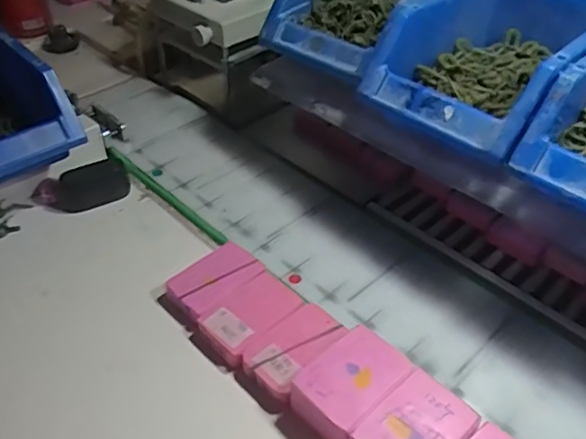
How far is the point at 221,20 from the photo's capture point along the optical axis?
57.9 centimetres

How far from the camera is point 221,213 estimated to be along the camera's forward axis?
518 millimetres

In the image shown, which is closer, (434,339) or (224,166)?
(434,339)

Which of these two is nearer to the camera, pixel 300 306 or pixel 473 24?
pixel 300 306

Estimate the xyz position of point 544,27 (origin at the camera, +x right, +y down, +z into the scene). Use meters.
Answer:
(0.208, -0.160, 0.476)

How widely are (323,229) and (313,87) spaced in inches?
4.98

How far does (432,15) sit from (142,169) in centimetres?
30.3

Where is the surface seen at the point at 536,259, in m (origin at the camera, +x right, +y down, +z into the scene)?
(0.203, 0.033, 0.475)

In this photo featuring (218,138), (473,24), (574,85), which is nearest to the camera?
(574,85)

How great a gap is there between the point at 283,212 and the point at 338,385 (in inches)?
7.83

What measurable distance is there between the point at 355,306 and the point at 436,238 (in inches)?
4.72

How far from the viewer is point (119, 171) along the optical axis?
1.745 ft

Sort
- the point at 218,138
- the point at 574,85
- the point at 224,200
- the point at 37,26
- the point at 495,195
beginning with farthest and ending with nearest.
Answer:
the point at 37,26
the point at 218,138
the point at 224,200
the point at 495,195
the point at 574,85

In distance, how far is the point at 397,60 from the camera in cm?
42.2

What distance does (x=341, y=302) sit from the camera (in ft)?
1.45

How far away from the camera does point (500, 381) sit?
1.289ft

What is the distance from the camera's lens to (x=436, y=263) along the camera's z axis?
48.0cm

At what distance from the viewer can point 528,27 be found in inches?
19.17

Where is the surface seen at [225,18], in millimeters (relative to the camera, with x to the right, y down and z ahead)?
(-70, -209, 590)

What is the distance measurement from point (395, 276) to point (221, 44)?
29.8 centimetres

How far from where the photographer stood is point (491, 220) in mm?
504

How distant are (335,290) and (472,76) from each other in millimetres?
202

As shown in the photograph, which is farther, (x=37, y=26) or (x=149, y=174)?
(x=37, y=26)
